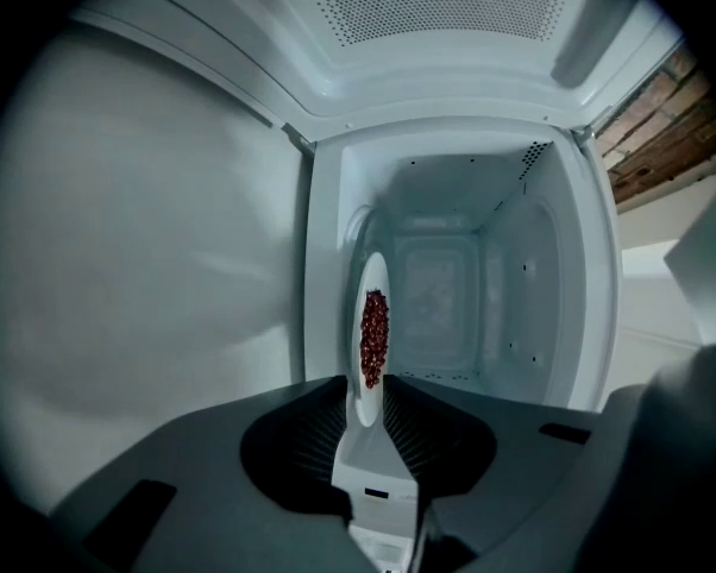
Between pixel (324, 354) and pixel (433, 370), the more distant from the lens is pixel (433, 370).
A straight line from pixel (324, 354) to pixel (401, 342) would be 27 centimetres long.
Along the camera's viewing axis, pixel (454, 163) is 14 centimetres out.
